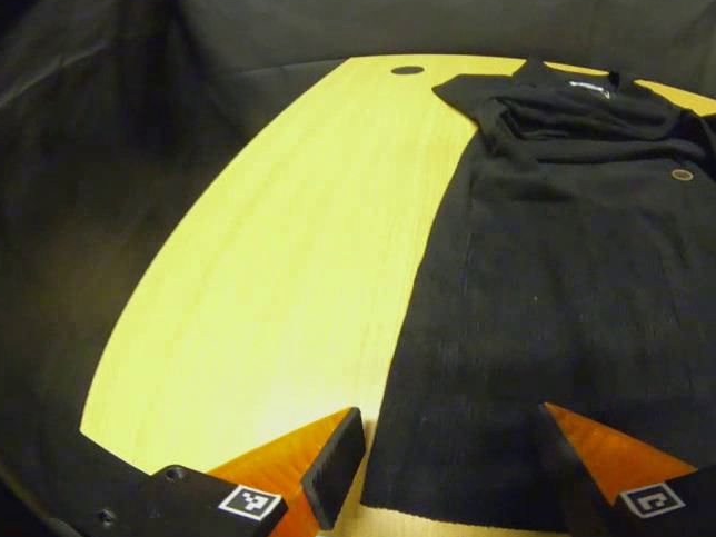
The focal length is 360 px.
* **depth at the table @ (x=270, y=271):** 8.7 in
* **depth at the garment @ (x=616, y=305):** 5.8 in
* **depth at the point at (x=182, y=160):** 26.5 in
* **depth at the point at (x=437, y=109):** 13.7 in
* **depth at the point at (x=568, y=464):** 3.1 in
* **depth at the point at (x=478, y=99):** 12.8 in
